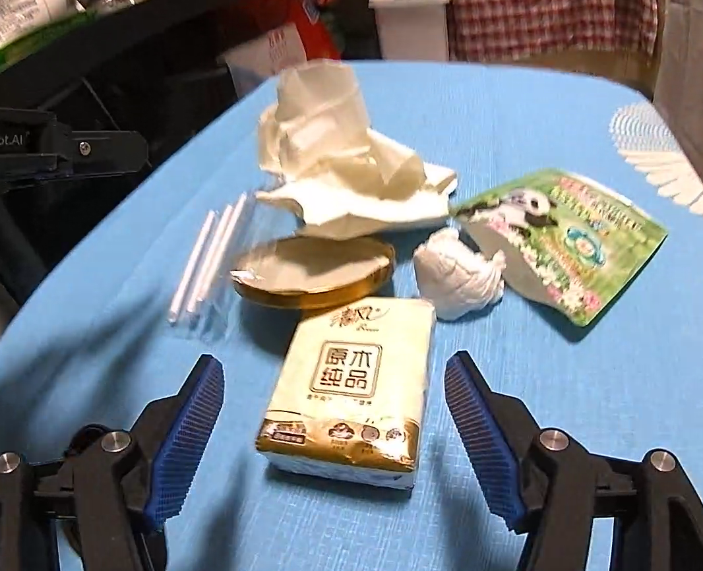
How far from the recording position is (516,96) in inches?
13.60

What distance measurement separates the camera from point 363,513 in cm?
12.9

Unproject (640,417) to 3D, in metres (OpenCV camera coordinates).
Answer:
(0.121, 0.057, 0.131)

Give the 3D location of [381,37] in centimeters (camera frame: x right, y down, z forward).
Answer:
(8.0, -60.3, 85.4)

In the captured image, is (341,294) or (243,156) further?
(243,156)

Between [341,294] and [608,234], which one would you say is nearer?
[341,294]

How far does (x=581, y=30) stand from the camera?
0.820m

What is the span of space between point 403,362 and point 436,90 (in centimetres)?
32.6

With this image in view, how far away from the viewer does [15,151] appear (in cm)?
8.3

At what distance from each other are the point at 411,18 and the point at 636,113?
0.681 m

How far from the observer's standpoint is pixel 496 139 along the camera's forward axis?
0.290 metres

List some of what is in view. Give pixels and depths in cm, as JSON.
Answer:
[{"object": "white lidded bin", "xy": [408, 21], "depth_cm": 80.5}, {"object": "green panda pouch", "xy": [564, 231], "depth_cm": 18.7}, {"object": "small white paper wad", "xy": [458, 278], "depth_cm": 17.1}, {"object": "wrapped straws", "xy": [208, 260], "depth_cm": 21.3}, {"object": "blue tablecloth", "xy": [465, 566], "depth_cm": 11.0}, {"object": "tissue pack", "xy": [356, 386], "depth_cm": 13.5}]

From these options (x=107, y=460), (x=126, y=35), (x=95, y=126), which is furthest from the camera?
(x=95, y=126)

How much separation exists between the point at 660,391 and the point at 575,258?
77 mm

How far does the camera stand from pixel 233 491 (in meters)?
0.138

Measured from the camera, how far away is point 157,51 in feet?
1.608

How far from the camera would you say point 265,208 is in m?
0.259

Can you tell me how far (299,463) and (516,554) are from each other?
8.4 cm
